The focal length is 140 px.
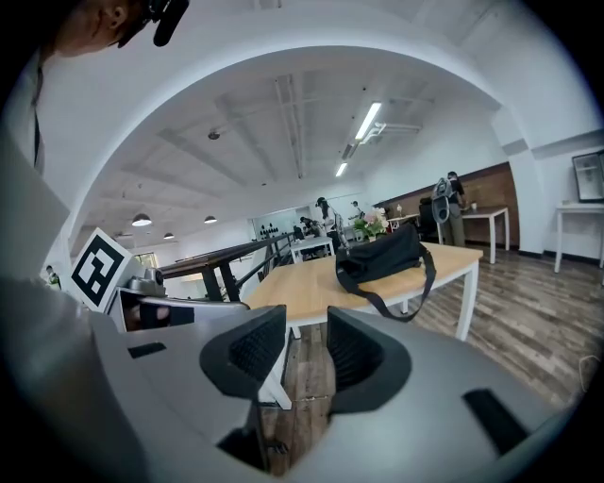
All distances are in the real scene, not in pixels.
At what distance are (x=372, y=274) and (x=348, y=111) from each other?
371.2cm

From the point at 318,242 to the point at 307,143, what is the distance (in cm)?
312.4

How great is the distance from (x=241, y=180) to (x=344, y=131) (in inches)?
158.13

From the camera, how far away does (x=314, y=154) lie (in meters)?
4.44

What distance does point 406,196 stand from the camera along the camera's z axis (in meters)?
3.59

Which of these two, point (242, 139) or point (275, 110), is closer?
point (275, 110)

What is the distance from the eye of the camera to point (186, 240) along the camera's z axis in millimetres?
4984

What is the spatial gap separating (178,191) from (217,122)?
3118 mm

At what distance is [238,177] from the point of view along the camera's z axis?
15.756 ft

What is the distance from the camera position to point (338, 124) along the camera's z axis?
119.08 inches

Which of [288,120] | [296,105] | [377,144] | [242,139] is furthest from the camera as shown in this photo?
[377,144]

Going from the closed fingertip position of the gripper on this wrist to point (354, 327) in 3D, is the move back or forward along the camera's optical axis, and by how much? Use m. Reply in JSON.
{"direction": "back", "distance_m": 0.034}

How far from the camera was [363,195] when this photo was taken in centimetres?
570.9

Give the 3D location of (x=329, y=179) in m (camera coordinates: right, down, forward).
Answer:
(1.139, -2.521, 5.859)

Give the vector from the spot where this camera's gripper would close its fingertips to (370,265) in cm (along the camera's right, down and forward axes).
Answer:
(29.3, 6.6, 46.5)

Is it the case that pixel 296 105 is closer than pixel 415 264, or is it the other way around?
pixel 415 264

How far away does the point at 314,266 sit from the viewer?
3.288ft

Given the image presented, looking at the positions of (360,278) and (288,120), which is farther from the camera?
(288,120)

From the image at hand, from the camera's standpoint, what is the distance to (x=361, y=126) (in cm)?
241.4

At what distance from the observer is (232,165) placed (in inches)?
155.86

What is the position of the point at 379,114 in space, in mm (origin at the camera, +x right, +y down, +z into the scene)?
(1666, -2696, 2302)

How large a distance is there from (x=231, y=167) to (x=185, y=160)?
1.46 meters

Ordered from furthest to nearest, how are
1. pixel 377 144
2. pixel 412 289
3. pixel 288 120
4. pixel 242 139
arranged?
pixel 377 144
pixel 242 139
pixel 288 120
pixel 412 289

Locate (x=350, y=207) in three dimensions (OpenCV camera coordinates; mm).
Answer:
(1954, -1281, 5681)

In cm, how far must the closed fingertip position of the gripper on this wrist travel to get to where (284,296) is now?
55.3

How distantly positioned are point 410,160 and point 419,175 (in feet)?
1.68

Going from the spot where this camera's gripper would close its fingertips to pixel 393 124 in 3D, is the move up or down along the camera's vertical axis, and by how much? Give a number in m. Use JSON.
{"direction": "up", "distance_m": 2.485}
